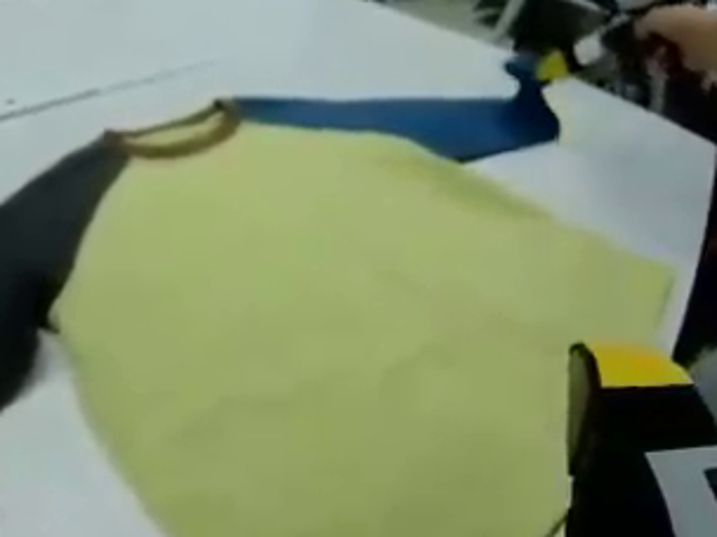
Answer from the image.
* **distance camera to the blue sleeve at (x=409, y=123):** 49.3 cm
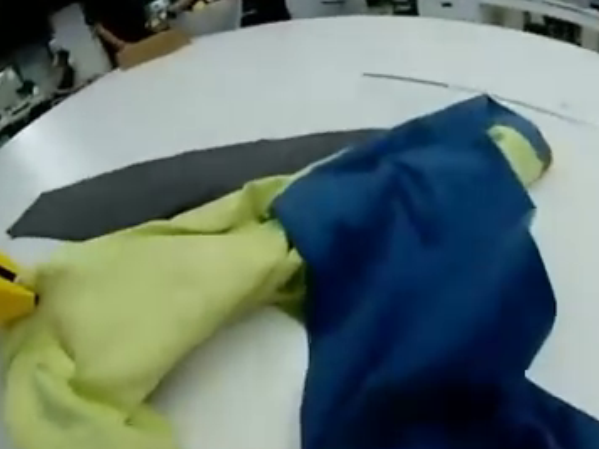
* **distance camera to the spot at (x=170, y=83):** 67.6 cm
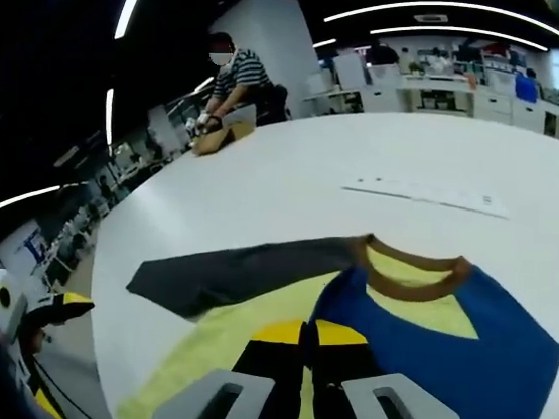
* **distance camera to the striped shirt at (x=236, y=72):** 126.0 cm
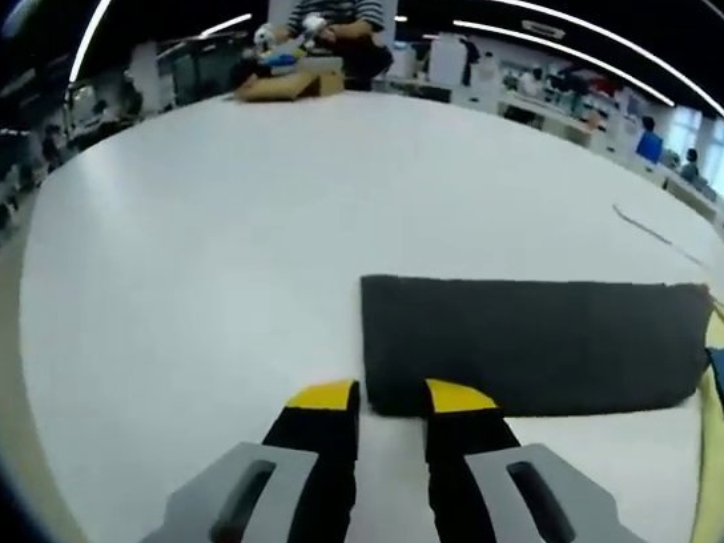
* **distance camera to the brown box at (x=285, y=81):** 72.6 cm
